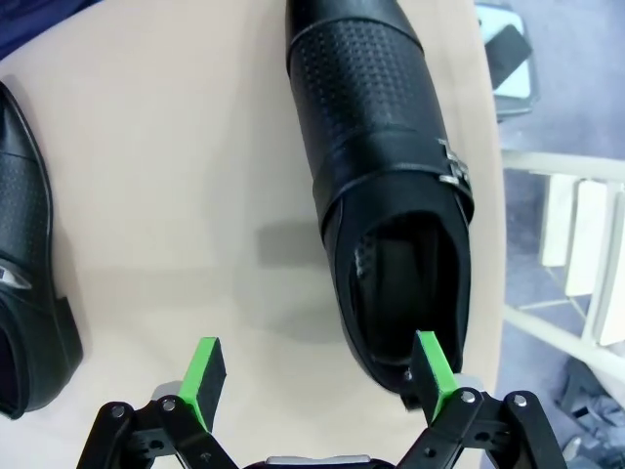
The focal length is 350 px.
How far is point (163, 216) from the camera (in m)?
0.233
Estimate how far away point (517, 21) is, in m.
0.560
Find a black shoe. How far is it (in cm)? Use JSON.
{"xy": [392, 190], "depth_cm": 13.4}
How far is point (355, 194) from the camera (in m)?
0.142
